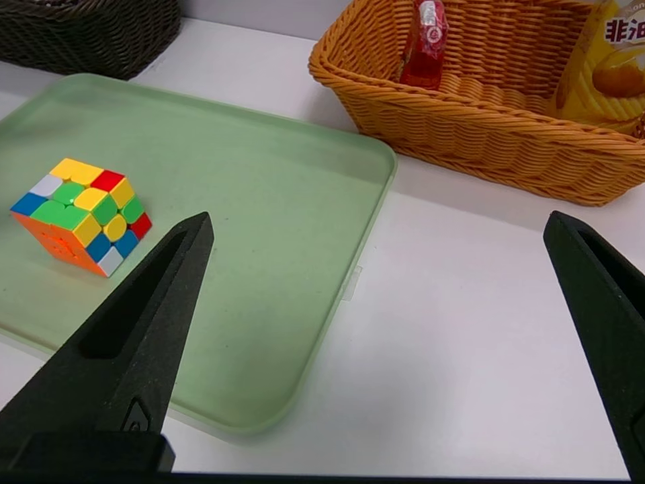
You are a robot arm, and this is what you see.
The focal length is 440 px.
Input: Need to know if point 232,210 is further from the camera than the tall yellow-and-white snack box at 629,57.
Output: yep
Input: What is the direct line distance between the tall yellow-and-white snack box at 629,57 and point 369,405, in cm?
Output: around 28.5 cm
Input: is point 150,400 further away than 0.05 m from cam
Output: yep
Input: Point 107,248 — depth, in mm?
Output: around 321 mm
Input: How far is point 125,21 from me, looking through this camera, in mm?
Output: around 463 mm
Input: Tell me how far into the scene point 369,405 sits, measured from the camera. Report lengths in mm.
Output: around 265 mm
